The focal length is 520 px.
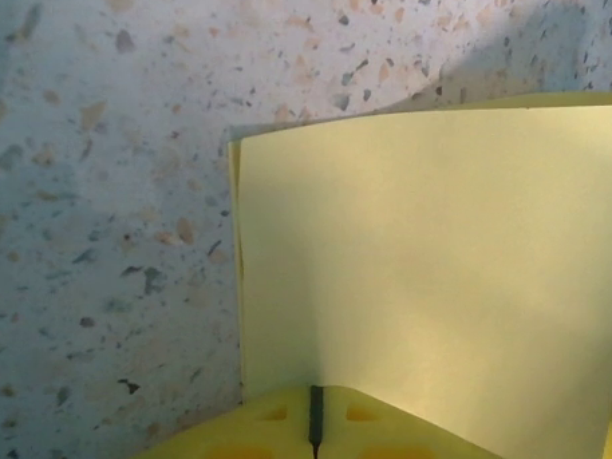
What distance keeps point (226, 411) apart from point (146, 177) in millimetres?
41

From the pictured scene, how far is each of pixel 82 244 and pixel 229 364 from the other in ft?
0.101

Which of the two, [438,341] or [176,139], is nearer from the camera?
[176,139]

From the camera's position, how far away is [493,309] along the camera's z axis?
102 mm

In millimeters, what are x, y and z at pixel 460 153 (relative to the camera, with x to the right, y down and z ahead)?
(26, -13, 88)

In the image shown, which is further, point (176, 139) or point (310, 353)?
point (310, 353)

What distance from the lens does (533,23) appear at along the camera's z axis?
0.331 ft

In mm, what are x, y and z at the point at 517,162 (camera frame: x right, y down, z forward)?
(39, -12, 94)

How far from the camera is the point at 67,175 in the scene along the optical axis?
0.057 metres

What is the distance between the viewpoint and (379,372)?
9.4 centimetres

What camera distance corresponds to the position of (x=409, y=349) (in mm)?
95

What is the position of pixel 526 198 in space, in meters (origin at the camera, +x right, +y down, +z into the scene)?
(0.042, -0.006, 0.098)

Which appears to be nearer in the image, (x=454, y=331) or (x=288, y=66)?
(x=288, y=66)

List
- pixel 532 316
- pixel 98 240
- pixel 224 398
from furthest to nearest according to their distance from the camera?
pixel 532 316 > pixel 224 398 > pixel 98 240

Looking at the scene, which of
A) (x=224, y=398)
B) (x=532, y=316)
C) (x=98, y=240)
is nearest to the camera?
(x=98, y=240)

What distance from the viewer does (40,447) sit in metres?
0.065

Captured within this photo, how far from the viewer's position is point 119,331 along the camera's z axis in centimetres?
6.6

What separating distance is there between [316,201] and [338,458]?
35 millimetres

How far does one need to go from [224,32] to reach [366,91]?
2.6cm

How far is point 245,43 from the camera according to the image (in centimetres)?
6.5

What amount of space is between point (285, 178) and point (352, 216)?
0.014 metres

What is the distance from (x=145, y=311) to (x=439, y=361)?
58mm

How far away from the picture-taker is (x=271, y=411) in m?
0.080
